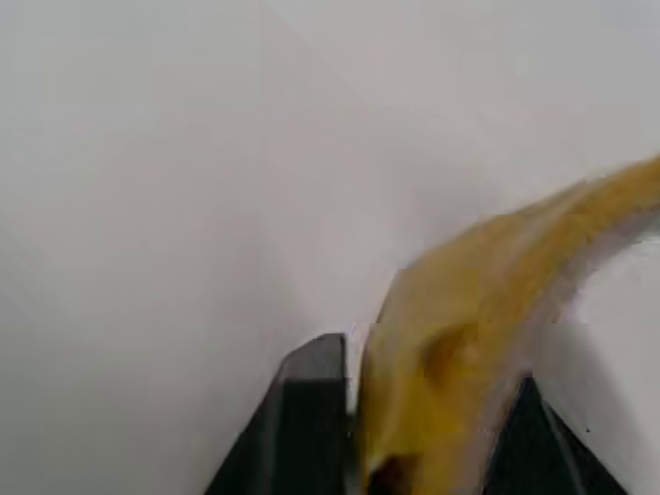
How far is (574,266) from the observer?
0.203ft

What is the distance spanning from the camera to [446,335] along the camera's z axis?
2.49 inches

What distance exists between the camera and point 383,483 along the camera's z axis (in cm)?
6.6

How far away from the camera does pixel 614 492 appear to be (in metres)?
0.065

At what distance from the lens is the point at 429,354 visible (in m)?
0.065

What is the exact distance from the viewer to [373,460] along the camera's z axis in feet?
0.223

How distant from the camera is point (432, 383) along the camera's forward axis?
2.48 inches
